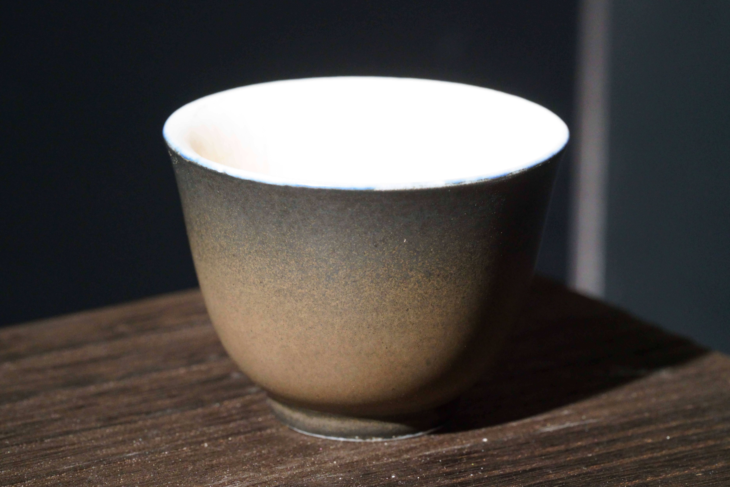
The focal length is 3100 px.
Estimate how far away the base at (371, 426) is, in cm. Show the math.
Endpoints: (274, 413), (448, 419)
Actual size ≈ 3.1 cm
Size in the image = √((448 - 274)² + (419 - 413)²) = 174 px
Distance from the camera = focal length · actual size / size in the image = 3100 · 3.1 / 174 = 55.2 cm
